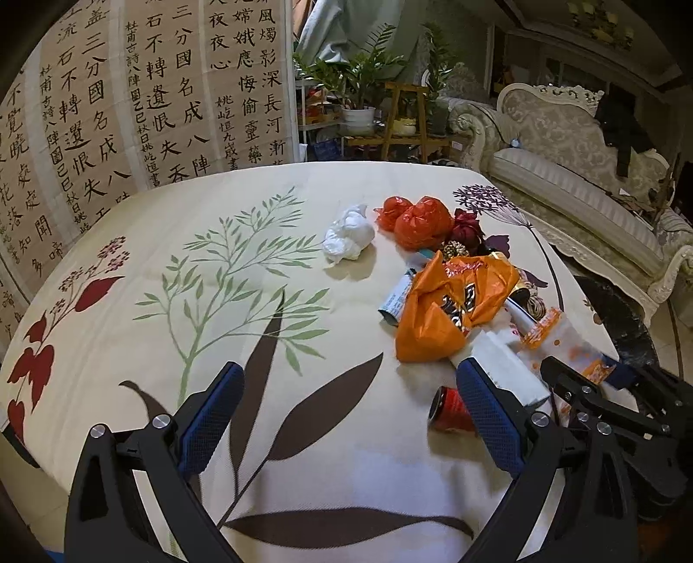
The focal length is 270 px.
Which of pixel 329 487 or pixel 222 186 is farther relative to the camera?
pixel 222 186

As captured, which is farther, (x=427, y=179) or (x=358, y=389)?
(x=427, y=179)

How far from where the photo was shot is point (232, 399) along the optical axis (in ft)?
0.31

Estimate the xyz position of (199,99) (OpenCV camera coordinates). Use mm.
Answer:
(-502, -636, 605)

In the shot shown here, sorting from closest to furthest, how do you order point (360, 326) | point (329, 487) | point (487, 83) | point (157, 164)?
point (329, 487), point (360, 326), point (157, 164), point (487, 83)

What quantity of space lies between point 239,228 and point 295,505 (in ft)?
0.90

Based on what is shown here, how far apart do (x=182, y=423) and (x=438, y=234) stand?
23.1 cm

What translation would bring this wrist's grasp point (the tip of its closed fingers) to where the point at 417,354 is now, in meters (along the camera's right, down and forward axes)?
(0.040, 0.002, 0.018)

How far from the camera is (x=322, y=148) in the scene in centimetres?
132.3

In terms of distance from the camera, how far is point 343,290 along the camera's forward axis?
209mm

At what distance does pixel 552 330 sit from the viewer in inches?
5.86

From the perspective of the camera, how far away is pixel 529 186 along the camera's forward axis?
116.4 cm

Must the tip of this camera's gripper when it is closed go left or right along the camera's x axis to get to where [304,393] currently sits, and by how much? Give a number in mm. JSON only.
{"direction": "left", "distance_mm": 27}

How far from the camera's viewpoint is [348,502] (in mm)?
103

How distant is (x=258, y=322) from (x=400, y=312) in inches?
4.03

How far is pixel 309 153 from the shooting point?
1.32m

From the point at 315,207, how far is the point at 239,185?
0.540 feet

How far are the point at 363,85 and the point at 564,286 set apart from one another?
1246 millimetres

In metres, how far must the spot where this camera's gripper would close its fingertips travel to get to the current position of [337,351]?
0.04

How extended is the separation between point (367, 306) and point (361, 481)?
12.1 centimetres

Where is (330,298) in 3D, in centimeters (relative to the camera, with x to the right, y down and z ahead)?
(-1.5, 0.6, 20.3)

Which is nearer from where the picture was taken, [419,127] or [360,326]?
[360,326]

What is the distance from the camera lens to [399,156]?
1259 mm

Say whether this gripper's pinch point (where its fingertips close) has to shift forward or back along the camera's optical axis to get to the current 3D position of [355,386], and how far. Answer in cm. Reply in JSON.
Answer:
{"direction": "forward", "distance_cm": 2.2}

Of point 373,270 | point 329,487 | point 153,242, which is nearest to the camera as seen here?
point 329,487

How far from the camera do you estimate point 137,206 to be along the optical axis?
36.5 centimetres

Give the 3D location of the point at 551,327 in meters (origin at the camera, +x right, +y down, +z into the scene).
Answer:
(0.145, 0.026, 0.149)
